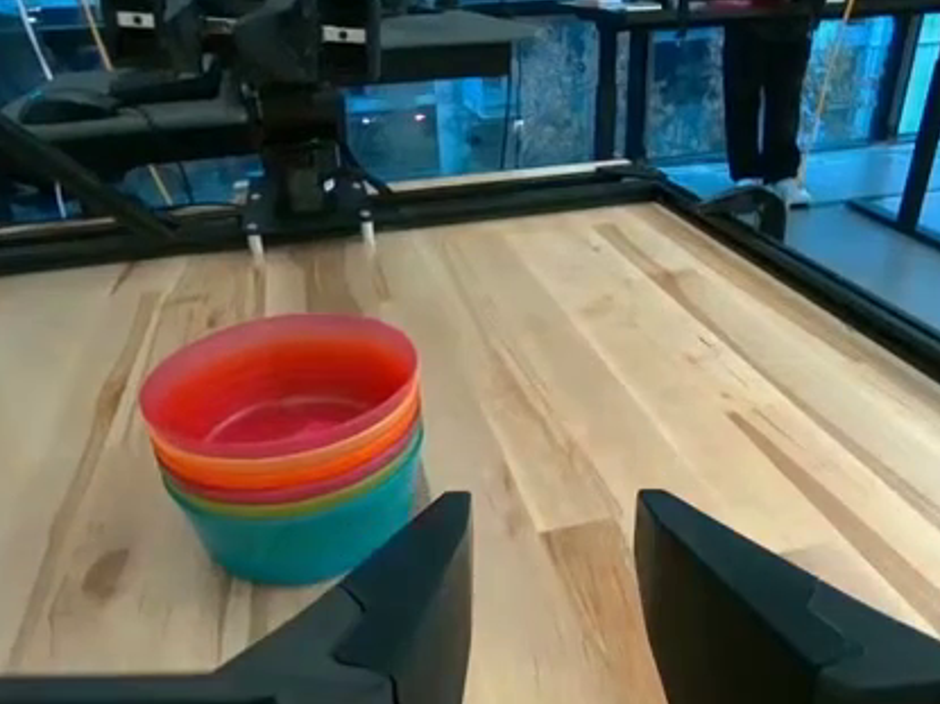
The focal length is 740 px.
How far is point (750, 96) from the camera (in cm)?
327.9
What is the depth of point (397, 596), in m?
0.07
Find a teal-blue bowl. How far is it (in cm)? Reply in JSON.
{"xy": [302, 551], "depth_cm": 31.0}
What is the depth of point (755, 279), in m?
0.61
